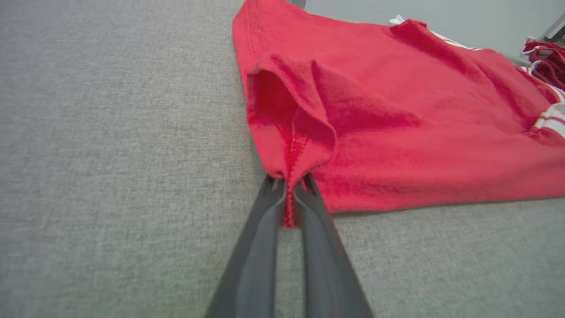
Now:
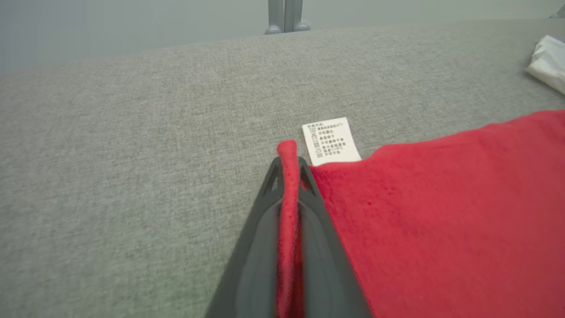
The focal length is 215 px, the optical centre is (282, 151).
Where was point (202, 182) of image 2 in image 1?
[222, 36]
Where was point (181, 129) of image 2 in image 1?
[212, 18]
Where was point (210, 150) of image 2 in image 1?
[228, 28]
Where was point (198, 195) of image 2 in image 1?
[219, 39]
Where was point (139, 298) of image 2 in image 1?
[186, 59]
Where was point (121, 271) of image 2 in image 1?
[178, 51]
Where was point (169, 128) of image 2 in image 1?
[206, 16]
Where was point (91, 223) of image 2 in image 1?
[162, 35]
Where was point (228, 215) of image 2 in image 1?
[233, 48]
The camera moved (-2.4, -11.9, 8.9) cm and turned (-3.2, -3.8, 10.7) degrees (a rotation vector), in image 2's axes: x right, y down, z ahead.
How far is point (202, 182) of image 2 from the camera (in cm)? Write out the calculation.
Match in image 1: (222, 36)
Lens distortion: small
With the camera's turn undone = (222, 36) rotated by (3.2, 3.8, -10.7) degrees = (214, 35)
Shift in y = 35 - 182 = -147 px
Pixels from centre = 35 - 151 = -116 px
Depth = (focal length · move down - pixels from centre · move ahead) / shift = (215 · (-11.9) - (-116) · 8.9) / (-147) = (-2558.5 - (-1032.4)) / (-147) = -1526.1 / (-147) = 10.4 cm
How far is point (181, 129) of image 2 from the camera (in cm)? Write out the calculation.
Match in image 1: (212, 18)
Lens distortion: small
With the camera's turn undone = (212, 18) rotated by (3.2, 3.8, -10.7) degrees = (201, 19)
Shift in y = 19 - 129 = -110 px
Pixels from centre = 19 - 151 = -132 px
Depth = (focal length · move down - pixels from centre · move ahead) / shift = (215 · (-11.9) - (-132) · 8.9) / (-110) = (-2558.5 - (-1174.8)) / (-110) = -1383.7 / (-110) = 12.6 cm
